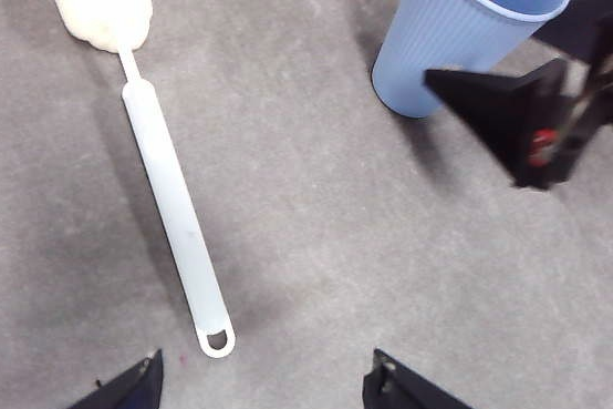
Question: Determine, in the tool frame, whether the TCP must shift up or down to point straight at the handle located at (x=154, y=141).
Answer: You'd move up.

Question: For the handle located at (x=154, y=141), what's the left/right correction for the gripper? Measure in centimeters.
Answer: Approximately 6.5 centimeters to the left.

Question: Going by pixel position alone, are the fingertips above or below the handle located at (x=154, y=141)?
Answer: In the frame, the fingertips are below the handle located at (x=154, y=141).

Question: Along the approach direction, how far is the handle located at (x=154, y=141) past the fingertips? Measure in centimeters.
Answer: 18.2 centimeters or so.

